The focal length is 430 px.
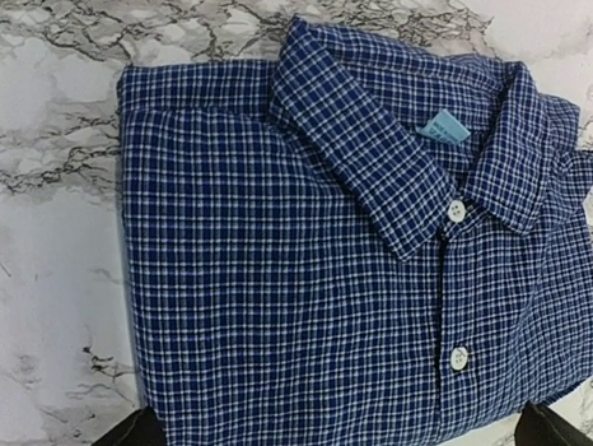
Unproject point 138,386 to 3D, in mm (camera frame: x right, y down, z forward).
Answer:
(-80, 80, 193)

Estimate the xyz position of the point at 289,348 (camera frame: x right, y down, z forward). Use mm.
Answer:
(-4, 55, 183)

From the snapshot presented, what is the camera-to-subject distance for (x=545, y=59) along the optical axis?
0.283 meters

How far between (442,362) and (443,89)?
14.2 cm

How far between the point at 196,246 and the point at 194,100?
0.233ft

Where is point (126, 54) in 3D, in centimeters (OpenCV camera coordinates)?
(-8.7, -8.4, 19.5)

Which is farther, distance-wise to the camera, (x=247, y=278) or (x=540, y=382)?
(x=540, y=382)

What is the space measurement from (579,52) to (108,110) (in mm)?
368

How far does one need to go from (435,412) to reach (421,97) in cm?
16.4

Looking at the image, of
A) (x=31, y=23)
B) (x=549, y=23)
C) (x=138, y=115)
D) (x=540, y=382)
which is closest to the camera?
(x=138, y=115)

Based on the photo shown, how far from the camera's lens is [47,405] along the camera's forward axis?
0.179 m

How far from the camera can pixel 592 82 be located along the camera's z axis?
0.994ft

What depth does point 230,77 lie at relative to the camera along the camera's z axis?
7.79 inches

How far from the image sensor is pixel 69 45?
0.610 ft

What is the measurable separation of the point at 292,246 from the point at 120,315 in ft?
0.300

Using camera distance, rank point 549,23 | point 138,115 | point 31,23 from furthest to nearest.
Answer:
point 549,23 → point 31,23 → point 138,115

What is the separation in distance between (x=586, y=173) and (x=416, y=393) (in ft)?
0.596

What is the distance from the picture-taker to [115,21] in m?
0.193

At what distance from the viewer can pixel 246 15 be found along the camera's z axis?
21.4cm

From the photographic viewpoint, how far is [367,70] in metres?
0.201

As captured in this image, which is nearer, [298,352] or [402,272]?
[298,352]

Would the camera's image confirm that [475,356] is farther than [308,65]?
Yes

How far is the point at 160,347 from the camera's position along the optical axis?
16.3 cm
